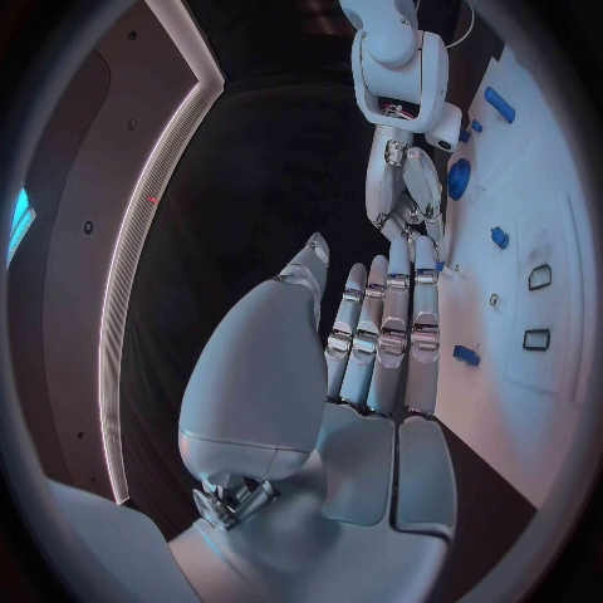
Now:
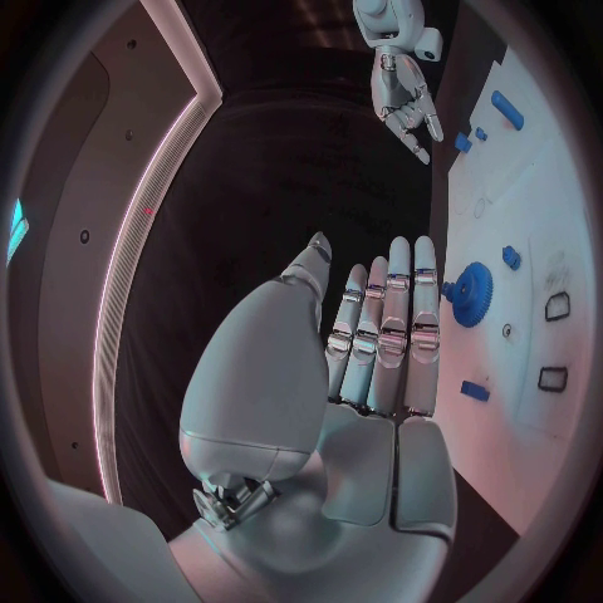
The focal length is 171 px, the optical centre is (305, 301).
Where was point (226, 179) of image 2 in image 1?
[229, 165]
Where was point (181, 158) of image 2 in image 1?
[182, 147]
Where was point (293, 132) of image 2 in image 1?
[295, 118]
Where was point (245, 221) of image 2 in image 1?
[249, 206]
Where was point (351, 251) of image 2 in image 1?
[352, 238]
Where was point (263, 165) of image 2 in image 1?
[265, 151]
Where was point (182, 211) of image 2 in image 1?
[185, 199]
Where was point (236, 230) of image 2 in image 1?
[240, 215]
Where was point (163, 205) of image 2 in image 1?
[166, 193]
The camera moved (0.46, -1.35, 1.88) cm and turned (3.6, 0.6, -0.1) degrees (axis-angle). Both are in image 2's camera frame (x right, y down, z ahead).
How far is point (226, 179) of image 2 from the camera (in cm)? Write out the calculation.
Match in image 1: (229, 165)
Lens distortion: too large to triangulate
Depth ~ 74.7 cm
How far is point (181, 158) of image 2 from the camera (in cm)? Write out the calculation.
Match in image 1: (182, 147)
Lens distortion: too large to triangulate
Depth ~ 93.2 cm
